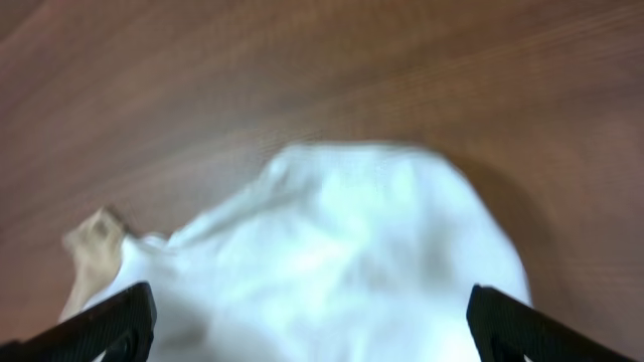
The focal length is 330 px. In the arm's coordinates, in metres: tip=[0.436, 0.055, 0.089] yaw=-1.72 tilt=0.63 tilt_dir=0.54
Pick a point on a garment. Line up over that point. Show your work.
Garment: pixel (325, 270)
Going straight down, the gripper lands at: (393, 249)
Gap right in the picture ≈ -0.042 m
Gap up in the picture ≈ -0.015 m
Picture right, in the arm's axes = (cos(yaw), sin(yaw)) = (cos(-1.72), sin(-1.72)) = (-0.149, -0.989)
Picture up, in the arm's axes = (-sin(yaw), cos(yaw)) = (0.989, -0.149)
Move = gap right × picture right + gap up × picture up = -0.042 × (-0.149, -0.989) + (-0.015) × (0.989, -0.149) = (-0.009, 0.044) m
Target = tip + move = (0.436, 0.055) + (-0.009, 0.044) = (0.427, 0.099) m
Distance to move = √((-0.009)² + 0.044²) = 0.045 m
Lined up to begin with (within 0.02 m)? 0.045 ≥ 0.02, so no
